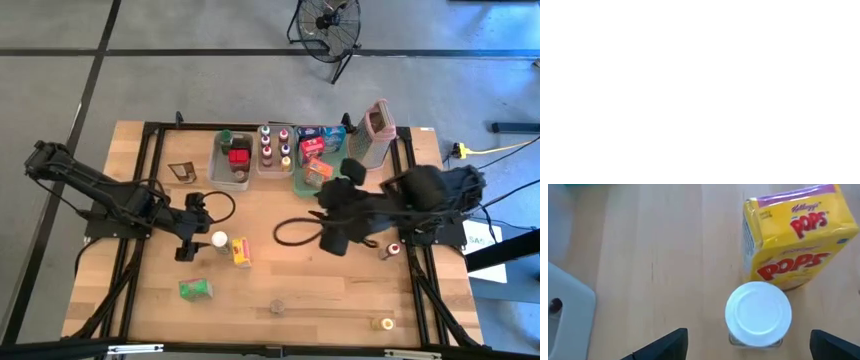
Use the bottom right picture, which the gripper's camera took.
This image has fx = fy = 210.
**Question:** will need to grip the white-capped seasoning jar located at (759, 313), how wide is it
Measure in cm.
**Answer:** 4.5 cm

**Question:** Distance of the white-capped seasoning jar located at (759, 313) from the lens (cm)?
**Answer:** 14.2 cm

